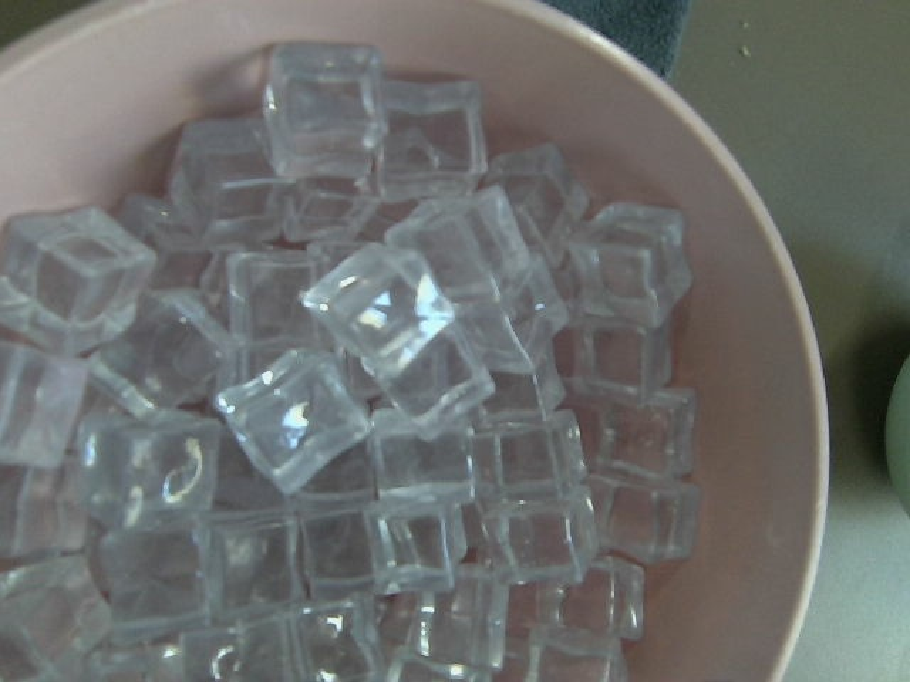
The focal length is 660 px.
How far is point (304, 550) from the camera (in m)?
0.161
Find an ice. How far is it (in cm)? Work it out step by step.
Location: (74, 270)
Edges: (77, 209), (77, 353)
Size in the image = 353 − 209 = 144 px
Physical size ≈ 3.0 cm
Distance from the camera = focal length × physical size / size in the image = 660 × 3.0 / 144 = 13.8 cm
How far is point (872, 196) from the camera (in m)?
0.282
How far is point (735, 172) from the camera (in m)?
0.140
